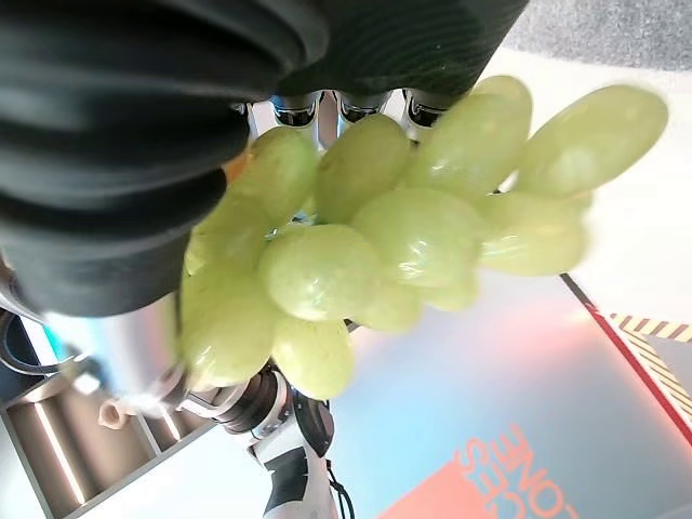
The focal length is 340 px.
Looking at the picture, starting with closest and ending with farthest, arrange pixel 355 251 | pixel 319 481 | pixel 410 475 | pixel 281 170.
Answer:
1. pixel 355 251
2. pixel 281 170
3. pixel 319 481
4. pixel 410 475

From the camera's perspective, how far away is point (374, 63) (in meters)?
0.08

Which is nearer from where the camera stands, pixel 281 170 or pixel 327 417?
pixel 281 170

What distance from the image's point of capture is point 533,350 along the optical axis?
1.31 m

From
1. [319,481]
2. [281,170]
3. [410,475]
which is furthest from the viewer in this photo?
[410,475]

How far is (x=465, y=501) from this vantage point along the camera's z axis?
117.3 cm

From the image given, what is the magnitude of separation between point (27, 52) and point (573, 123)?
0.10 meters

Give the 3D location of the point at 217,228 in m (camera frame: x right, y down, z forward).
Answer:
(-0.030, -0.013, 0.091)

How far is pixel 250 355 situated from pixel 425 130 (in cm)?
7.9

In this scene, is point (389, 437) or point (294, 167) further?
point (389, 437)

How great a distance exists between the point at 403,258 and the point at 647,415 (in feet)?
5.74

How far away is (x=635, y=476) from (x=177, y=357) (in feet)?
5.71

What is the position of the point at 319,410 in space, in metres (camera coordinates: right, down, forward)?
(-0.010, 0.139, 0.356)

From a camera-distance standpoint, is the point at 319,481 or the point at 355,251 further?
the point at 319,481

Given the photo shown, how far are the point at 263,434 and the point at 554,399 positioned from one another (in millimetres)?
1334

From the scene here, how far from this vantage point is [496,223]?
86 mm

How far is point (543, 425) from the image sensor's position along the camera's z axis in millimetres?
1243

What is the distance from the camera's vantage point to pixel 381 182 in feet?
0.32

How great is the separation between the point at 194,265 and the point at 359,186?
5.0cm

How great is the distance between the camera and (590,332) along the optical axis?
1342mm

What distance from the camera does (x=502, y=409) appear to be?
1.25 m

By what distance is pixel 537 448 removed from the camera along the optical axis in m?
1.22

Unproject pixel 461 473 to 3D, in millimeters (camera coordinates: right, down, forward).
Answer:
(457, 681, 1195)
